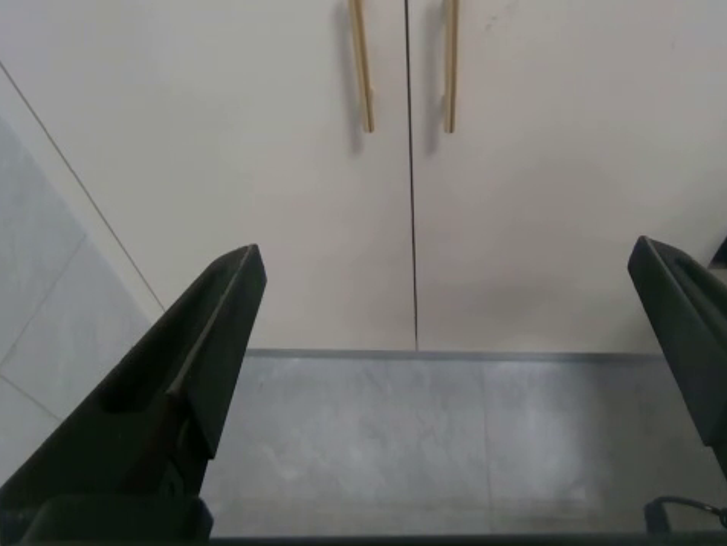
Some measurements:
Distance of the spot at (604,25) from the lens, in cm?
about 40.5 centimetres
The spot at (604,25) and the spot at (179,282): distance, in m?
about 0.597 metres
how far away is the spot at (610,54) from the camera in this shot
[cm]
about 42.4 centimetres
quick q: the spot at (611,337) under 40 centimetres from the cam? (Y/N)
N
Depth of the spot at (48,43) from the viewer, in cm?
about 46.9 centimetres
